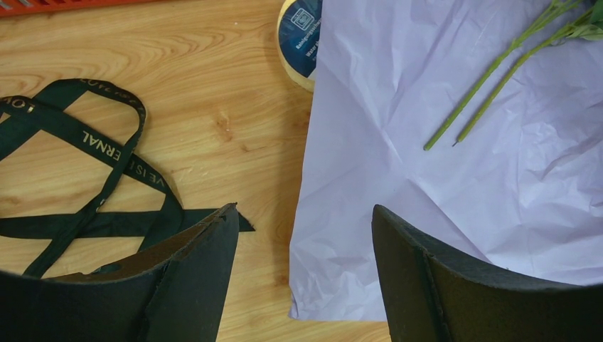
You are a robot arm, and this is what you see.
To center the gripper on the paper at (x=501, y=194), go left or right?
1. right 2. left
1
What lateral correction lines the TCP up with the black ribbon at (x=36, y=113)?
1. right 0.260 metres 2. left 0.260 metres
2
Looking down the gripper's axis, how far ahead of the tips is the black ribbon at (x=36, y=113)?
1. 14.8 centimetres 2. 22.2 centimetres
1
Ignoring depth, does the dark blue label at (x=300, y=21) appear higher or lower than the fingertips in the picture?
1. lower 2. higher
2
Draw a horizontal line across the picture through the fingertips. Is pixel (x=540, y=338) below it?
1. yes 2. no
1
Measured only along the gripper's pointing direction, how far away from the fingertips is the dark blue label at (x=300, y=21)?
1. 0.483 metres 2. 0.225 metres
2
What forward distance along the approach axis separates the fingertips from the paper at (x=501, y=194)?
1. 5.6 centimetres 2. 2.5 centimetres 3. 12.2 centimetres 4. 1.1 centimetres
3
